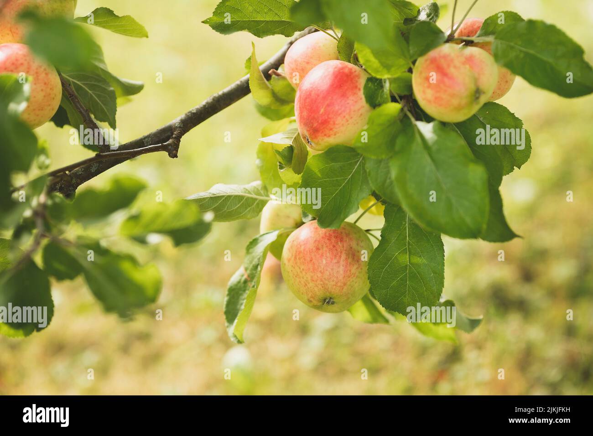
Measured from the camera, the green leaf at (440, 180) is 46.5 centimetres away.
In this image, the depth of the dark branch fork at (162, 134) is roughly 60.5 centimetres.
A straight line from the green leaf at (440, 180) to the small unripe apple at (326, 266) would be 14.9 centimetres long.
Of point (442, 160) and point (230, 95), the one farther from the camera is point (230, 95).
